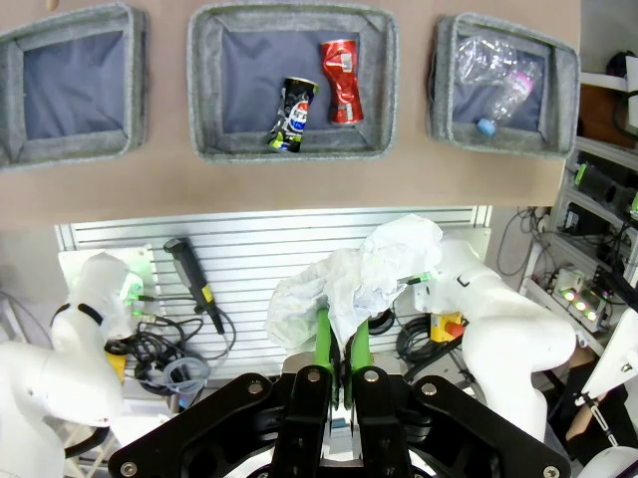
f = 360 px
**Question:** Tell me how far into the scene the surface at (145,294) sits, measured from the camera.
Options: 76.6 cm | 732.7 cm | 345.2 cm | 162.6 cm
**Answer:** 76.6 cm

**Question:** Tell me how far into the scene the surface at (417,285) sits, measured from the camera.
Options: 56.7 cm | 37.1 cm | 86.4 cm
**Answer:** 86.4 cm

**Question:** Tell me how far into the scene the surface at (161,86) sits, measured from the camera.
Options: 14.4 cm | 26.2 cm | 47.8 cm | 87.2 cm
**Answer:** 47.8 cm

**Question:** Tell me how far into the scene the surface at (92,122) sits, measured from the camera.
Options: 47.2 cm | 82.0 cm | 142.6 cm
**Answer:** 47.2 cm

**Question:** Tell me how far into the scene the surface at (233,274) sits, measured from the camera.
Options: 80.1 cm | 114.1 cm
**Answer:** 80.1 cm

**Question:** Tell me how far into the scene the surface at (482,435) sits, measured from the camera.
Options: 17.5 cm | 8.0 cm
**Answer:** 8.0 cm

